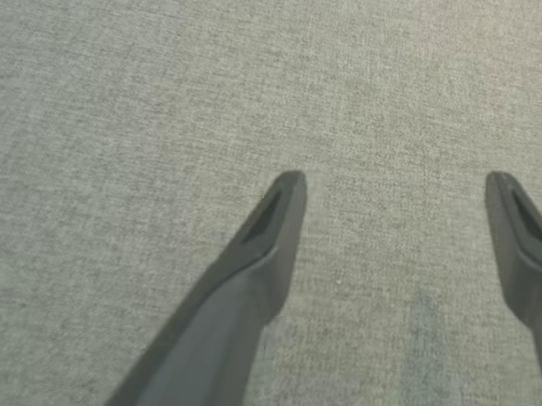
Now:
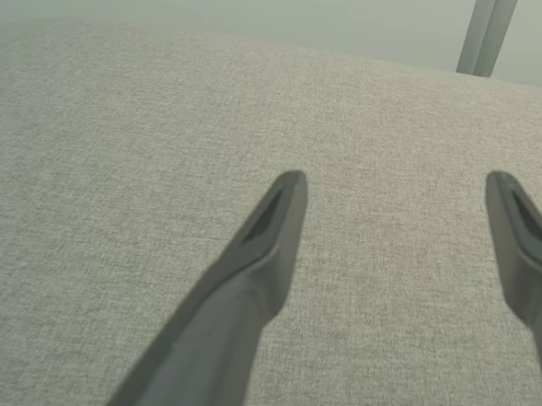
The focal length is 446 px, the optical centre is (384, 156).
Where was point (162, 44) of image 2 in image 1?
out of view
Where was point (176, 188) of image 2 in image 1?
out of view
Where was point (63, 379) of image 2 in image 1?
out of view
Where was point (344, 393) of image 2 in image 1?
[322, 204]
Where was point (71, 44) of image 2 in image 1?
out of view
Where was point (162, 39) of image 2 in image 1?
out of view
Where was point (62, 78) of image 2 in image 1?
out of view
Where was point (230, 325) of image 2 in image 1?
on the gripper
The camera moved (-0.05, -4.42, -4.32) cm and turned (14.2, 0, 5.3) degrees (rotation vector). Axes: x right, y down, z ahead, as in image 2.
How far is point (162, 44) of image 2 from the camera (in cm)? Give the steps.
Same point in image 1: out of view, so can't triangulate
Depth by eye: about 40.2 cm
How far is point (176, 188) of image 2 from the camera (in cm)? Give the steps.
Same point in image 1: out of view, so can't triangulate
Depth by eye: about 24.7 cm
